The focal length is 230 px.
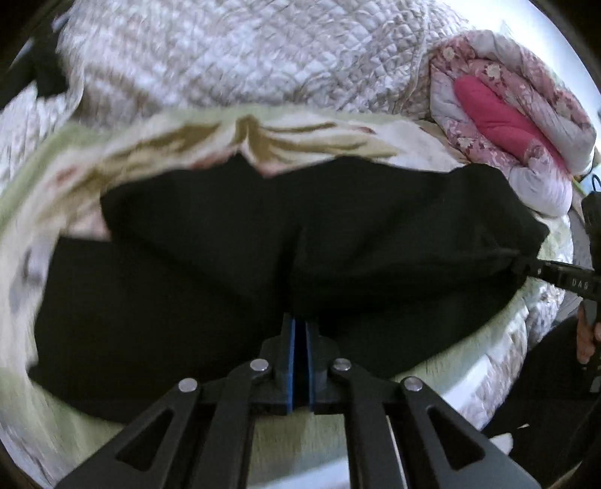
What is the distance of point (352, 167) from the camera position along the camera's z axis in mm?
238

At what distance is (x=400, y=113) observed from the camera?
49.1cm

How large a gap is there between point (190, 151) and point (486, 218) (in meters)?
0.396

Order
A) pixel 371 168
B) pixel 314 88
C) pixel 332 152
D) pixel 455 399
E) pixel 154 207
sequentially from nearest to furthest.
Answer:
pixel 455 399
pixel 154 207
pixel 371 168
pixel 332 152
pixel 314 88

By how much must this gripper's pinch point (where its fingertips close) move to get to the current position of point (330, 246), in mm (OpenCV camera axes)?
(24, -43, 32)

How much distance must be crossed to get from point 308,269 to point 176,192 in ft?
0.397

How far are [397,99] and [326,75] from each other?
0.215 m

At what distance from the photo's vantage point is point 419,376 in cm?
12.6

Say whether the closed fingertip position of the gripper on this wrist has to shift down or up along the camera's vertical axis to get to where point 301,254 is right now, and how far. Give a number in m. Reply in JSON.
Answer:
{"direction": "up", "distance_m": 0.038}

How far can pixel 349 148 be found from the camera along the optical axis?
0.296 metres

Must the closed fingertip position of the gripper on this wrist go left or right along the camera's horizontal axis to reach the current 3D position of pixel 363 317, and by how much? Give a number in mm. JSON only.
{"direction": "right", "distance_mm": 42}

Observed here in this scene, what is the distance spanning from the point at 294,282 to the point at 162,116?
13.55 inches

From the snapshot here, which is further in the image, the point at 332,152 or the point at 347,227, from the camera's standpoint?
the point at 332,152

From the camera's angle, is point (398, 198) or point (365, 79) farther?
point (365, 79)

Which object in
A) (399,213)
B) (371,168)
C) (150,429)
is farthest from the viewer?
(371,168)

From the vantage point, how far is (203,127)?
0.978 feet

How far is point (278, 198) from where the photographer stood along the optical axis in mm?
188

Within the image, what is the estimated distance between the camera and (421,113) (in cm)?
49.5

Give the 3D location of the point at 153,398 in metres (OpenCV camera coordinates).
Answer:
(-0.081, 0.078, 0.094)

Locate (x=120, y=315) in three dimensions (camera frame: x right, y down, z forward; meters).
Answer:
(-0.119, 0.038, 0.118)

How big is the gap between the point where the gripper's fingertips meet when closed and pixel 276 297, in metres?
0.018

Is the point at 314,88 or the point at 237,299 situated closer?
the point at 237,299

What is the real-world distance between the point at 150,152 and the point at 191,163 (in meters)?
0.063

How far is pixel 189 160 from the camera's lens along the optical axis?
0.251m

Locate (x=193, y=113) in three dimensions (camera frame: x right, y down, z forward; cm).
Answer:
(-17.9, -25.0, 31.0)

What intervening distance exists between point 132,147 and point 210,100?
0.214 meters

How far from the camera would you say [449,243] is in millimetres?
178
